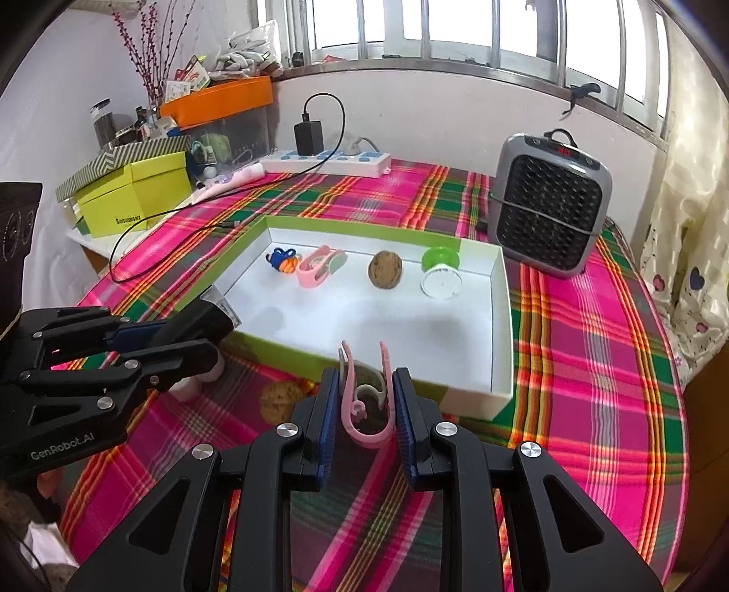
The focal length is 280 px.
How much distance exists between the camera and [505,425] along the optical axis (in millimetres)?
151

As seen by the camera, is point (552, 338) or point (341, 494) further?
point (552, 338)

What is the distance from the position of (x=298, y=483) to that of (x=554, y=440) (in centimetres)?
16.6

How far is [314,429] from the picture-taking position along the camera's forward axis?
7.9 cm

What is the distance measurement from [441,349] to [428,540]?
12.9 centimetres

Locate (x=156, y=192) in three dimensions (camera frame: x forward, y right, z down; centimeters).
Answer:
(37.4, -37.2, -20.4)

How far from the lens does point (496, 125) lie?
42.3 cm

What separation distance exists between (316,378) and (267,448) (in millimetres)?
105

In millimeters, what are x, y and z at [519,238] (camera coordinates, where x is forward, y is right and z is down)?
(237, 152, -65)

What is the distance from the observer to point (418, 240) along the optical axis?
0.245 metres

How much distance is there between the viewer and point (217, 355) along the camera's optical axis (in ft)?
0.433

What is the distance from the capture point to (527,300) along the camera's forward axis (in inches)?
8.86

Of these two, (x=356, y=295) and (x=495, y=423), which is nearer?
(x=495, y=423)

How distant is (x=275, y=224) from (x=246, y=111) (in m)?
0.443

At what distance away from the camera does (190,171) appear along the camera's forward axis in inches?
21.32

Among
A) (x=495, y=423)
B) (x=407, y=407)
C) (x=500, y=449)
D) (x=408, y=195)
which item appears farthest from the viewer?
(x=408, y=195)

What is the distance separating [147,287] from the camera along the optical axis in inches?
10.48

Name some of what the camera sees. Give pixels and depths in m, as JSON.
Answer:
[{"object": "pink clip", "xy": [360, 412], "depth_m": 0.110}, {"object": "yellow-green box", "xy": [137, 196], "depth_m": 0.335}]
